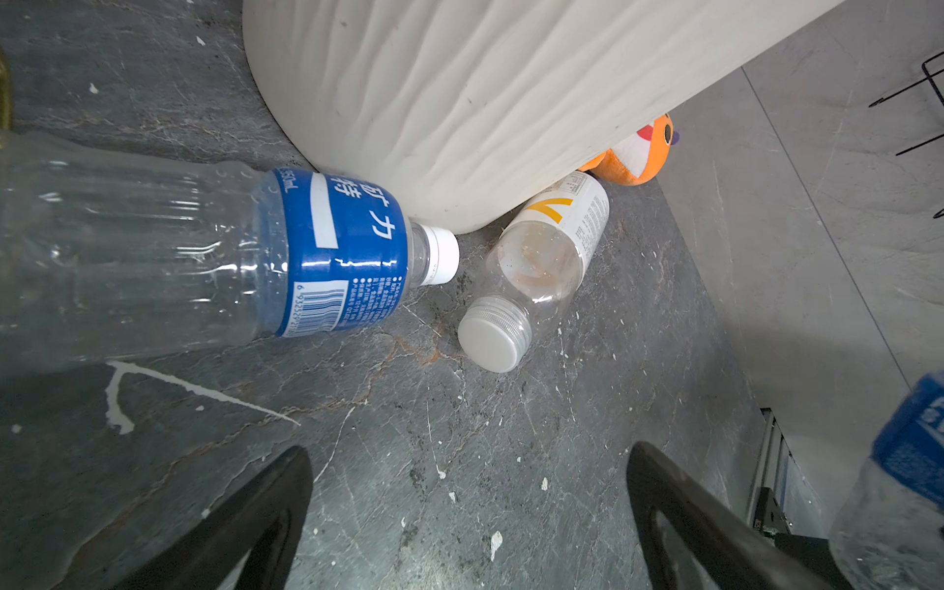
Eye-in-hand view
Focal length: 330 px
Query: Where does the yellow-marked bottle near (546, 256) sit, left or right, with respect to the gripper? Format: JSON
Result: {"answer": "right"}
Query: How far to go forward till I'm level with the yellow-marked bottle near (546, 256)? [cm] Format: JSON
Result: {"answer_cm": 12.7}
